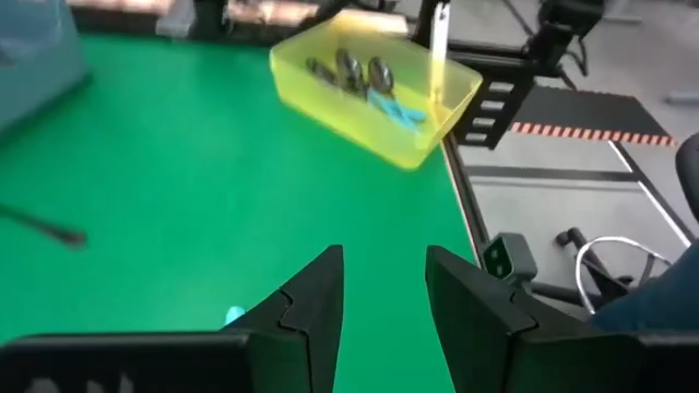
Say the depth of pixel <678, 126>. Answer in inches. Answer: about 86.0 in
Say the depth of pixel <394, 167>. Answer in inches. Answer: about 18.2 in
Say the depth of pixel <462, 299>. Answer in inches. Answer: about 3.1 in
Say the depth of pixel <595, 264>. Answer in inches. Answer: about 53.3 in
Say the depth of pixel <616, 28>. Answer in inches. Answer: about 119.3 in
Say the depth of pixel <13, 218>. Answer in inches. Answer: about 13.5 in
